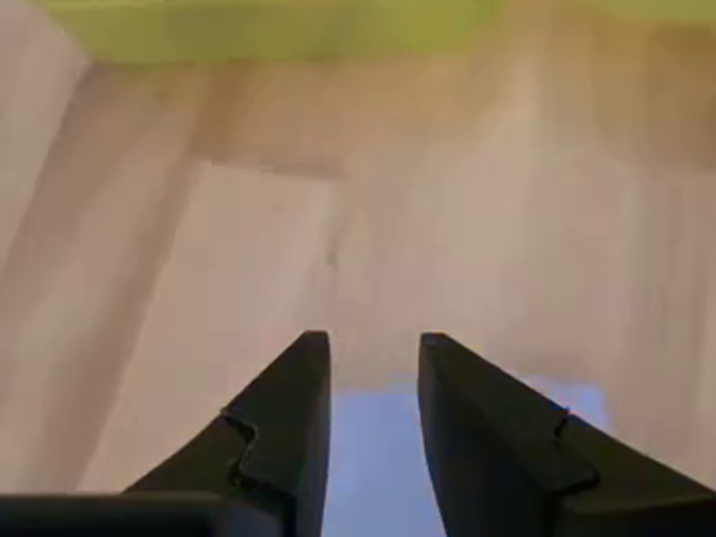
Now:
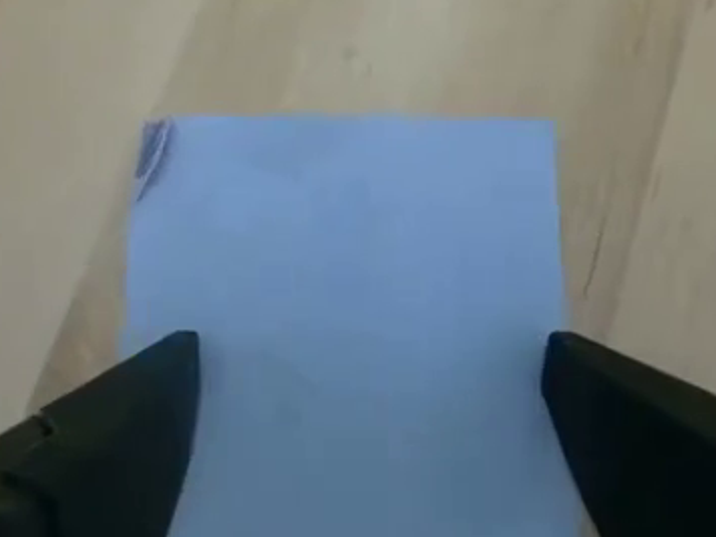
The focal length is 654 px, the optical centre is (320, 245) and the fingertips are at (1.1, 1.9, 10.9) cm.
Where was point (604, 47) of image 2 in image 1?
[635, 308]
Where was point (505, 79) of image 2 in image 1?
[551, 344]
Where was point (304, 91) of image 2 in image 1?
[387, 368]
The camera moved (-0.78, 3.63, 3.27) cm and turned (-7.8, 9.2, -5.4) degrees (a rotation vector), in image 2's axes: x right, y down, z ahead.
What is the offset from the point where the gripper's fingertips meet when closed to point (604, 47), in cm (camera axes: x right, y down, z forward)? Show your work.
Same point in image 1: (635, 308)
Lens distortion: small
Corrected for the turn = (635, 308) rotated by (7.8, -9.2, 5.4) degrees = (510, 240)
Shift in y = 240 - 47 = 193 px
Pixels from centre = 240 - 245 = -5 px
Depth = (focal length · move down - pixels from centre · move ahead) / shift = (654 · 3.63 - (-5) · 3.27) / 193 = (2374.02 - (-16.35)) / 193 = 2390.37 / 193 = 12.4 cm
Right of the camera = (x - centre x) · depth / focal length = (604 - 320) · 12.4 / 654 = 5.4 cm
Down from the camera = (y - centre y) · depth / focal length = (47 - 245) · 12.4 / 654 = -3.8 cm
Offset = (right, down, depth) - fingertips = (5.4, -3.8, 12.4) - (1.1, 1.9, 10.9) = (4.3, -5.7, 1.5) cm
Between the fingers? no
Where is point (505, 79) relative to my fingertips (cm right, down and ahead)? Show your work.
Same point in image 1: (551, 344)
Lens distortion: small
Corrected for the turn = (551, 344) rotated by (7.8, -9.2, 5.4) degrees = (431, 267)
Shift in y = 267 - 79 = 188 px
Pixels from centre = 267 - 245 = 22 px
Depth = (focal length · move down - pixels from centre · move ahead) / shift = (654 · 3.63 - 22 · 3.27) / 188 = (2374.02 - 71.94) / 188 = 2302.08 / 188 = 12.2 cm
Right of the camera = (x - centre x) · depth / focal length = (505 - 320) · 12.2 / 654 = 3.5 cm
Down from the camera = (y - centre y) · depth / focal length = (79 - 245) · 12.2 / 654 = -3.1 cm
Offset = (right, down, depth) - fingertips = (3.5, -3.1, 12.2) - (1.1, 1.9, 10.9) = (2.4, -5.0, 1.3) cm
Between the fingers? no
